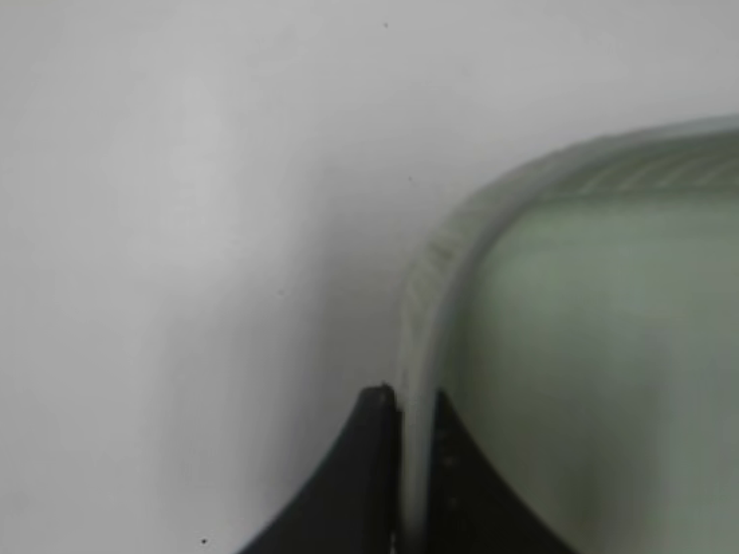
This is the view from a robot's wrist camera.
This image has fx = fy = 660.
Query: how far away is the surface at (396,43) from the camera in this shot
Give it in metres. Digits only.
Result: 0.230
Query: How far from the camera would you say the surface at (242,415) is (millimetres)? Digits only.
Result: 243
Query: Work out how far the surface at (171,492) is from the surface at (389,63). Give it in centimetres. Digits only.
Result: 17.2
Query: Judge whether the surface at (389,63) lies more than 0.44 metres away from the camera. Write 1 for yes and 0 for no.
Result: 0
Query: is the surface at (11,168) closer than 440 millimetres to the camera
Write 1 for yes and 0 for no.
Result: 1
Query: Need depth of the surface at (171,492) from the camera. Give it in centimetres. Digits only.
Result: 24.3
